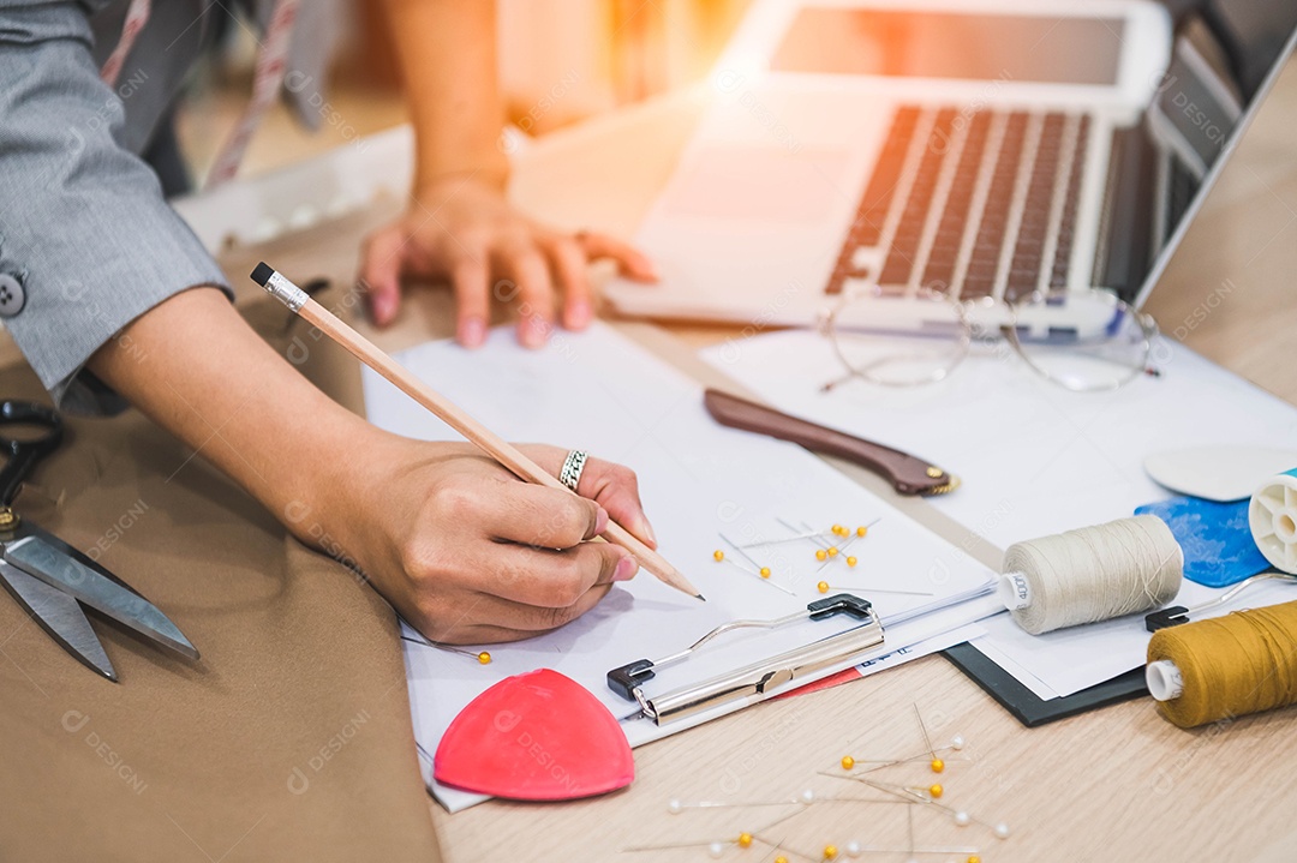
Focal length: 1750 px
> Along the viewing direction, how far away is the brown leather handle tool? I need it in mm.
682mm
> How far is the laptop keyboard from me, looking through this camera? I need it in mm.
833mm
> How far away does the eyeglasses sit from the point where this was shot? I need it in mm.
748mm
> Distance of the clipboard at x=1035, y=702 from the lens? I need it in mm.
560mm
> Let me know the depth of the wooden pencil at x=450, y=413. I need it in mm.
586mm
